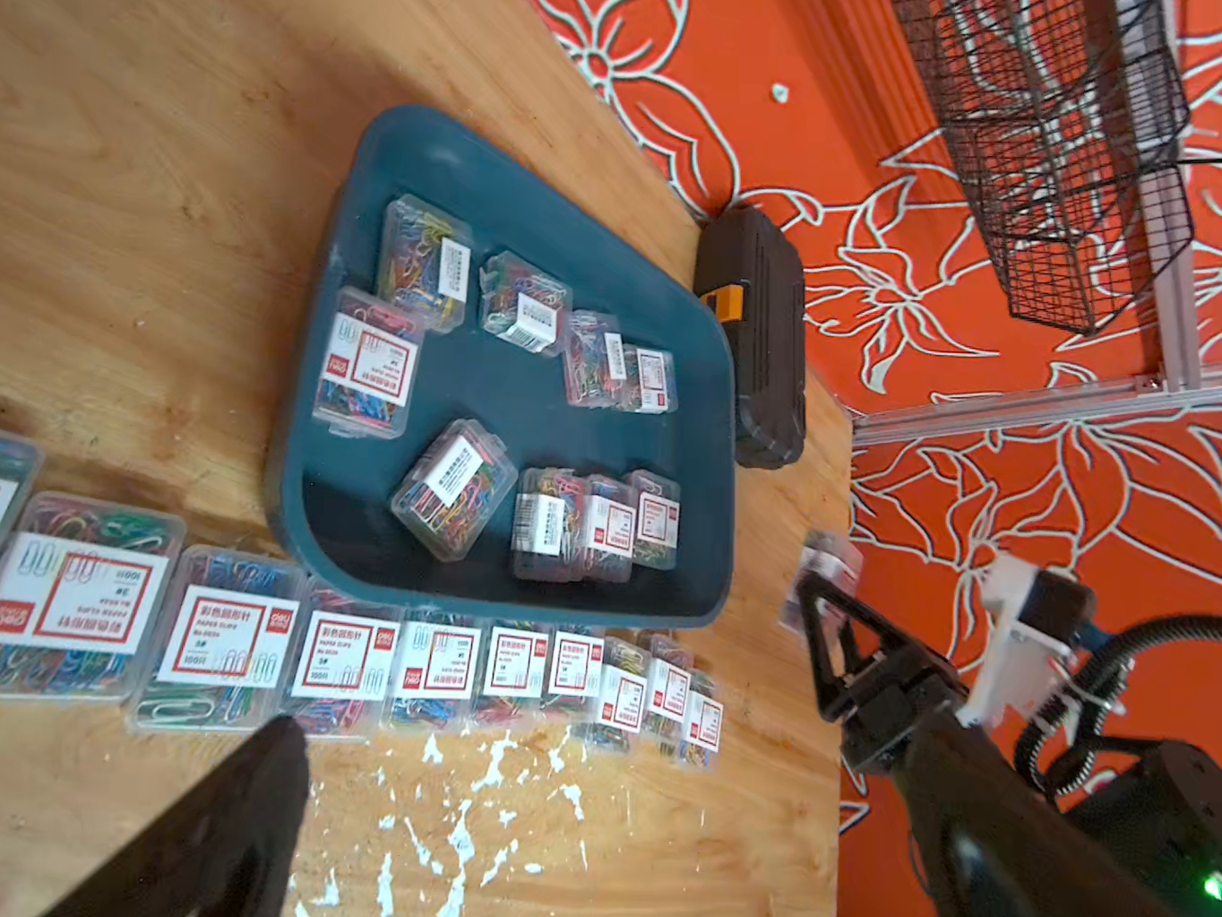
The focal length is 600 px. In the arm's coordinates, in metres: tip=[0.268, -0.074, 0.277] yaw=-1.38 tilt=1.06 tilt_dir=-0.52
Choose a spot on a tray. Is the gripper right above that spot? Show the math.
Tray: pixel (331, 482)
Spot straight below the gripper: (170, 639)
Gap right in the picture ~ 0.069 m
Gap up in the picture ~ 0.068 m
Picture right, in the arm's axes = (cos(yaw), sin(yaw)) = (cos(-1.38), sin(-1.38)) = (0.190, -0.982)
Picture up, in the arm's axes = (-sin(yaw), cos(yaw)) = (0.982, 0.190)
Move = gap right * picture right + gap up * picture up = 0.069 * (0.190, -0.982) + 0.068 * (0.982, 0.190) = (0.080, -0.055) m
Goal = tip + move = (0.268, -0.074) + (0.080, -0.055) = (0.348, -0.129) m
Distance to move = sqrt(0.080**2 + (-0.055)**2) = 0.097 m
Lined up (within 0.02 m)? 0.097 >= 0.02, so no
